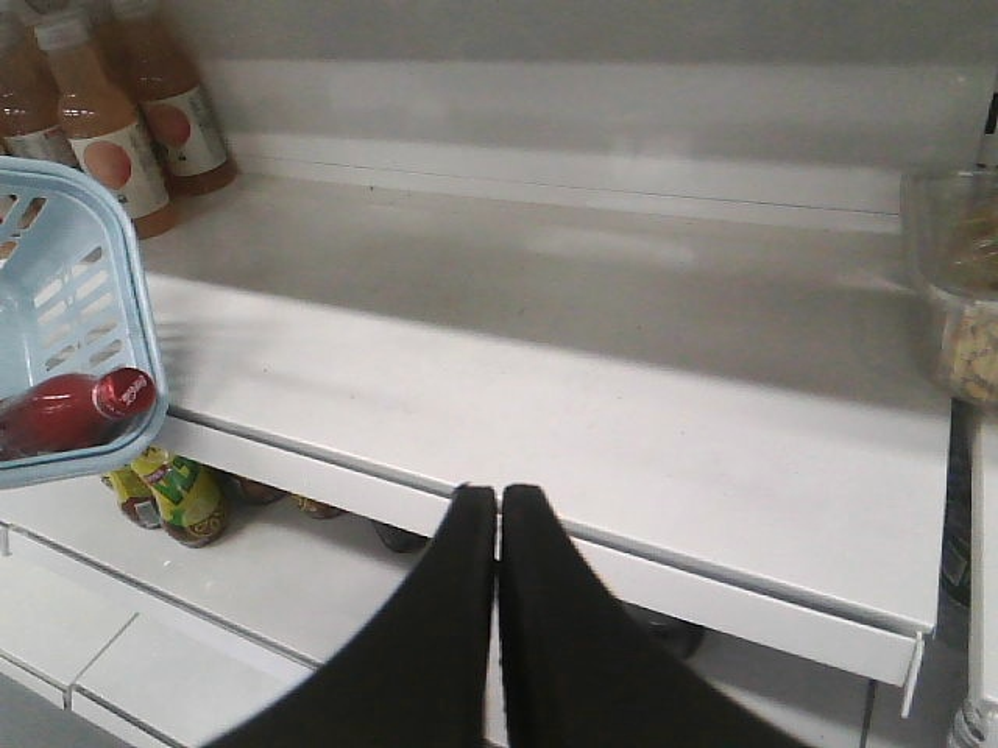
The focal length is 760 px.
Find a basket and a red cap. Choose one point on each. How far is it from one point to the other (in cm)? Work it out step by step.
Basket: at (74, 296), depth ≈ 56.0 cm
Red cap: at (127, 390), depth ≈ 45.5 cm
Gap in the image plane ≈ 10.9 cm
Depth gap = 56.0 − 45.5 = 10.5 cm
Total distance = √(gap in the image plane² + depth gap²) = √(10.9² + 10.5²) = 15.1 cm
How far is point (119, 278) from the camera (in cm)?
50.4
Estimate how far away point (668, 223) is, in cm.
64.4
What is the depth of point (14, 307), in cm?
58.9
